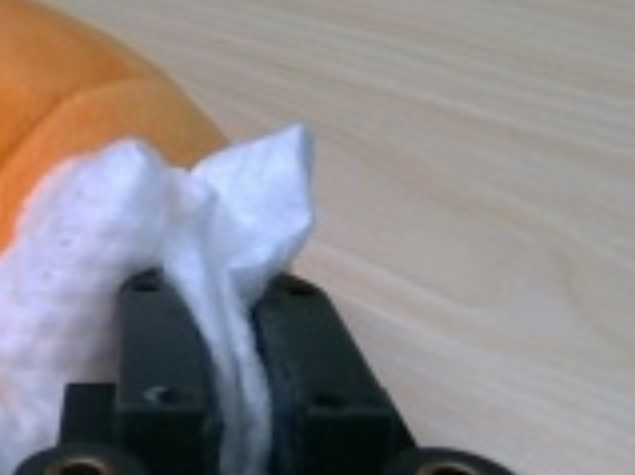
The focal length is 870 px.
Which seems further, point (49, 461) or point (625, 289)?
point (625, 289)

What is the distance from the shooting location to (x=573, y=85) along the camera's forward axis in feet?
0.84

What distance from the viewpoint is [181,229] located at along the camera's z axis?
0.339 ft

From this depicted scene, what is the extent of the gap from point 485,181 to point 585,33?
0.226 feet

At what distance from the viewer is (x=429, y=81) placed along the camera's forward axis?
268mm

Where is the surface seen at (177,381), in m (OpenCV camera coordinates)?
(-0.012, 0.013, 0.076)

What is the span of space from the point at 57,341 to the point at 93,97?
0.172 feet

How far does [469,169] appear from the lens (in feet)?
0.78

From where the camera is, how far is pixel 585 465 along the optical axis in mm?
172

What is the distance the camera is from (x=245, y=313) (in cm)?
9.7

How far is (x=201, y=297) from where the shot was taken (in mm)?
94

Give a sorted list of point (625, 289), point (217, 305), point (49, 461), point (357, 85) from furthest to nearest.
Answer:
point (357, 85), point (625, 289), point (217, 305), point (49, 461)

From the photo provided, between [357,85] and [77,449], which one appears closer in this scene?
[77,449]

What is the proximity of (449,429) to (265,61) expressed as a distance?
15.2 centimetres

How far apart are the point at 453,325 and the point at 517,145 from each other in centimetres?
6.3

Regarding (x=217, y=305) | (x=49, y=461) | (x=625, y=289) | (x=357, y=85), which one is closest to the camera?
(x=49, y=461)

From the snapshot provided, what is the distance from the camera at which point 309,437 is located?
2.95 inches

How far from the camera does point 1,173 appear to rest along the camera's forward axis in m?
0.11

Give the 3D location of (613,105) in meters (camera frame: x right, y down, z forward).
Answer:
(0.074, -0.034, 0.248)

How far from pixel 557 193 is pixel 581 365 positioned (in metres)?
0.05

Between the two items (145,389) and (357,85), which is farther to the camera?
(357,85)

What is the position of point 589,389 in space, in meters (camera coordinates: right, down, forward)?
(0.052, 0.030, 0.184)

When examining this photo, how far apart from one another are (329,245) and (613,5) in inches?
4.79
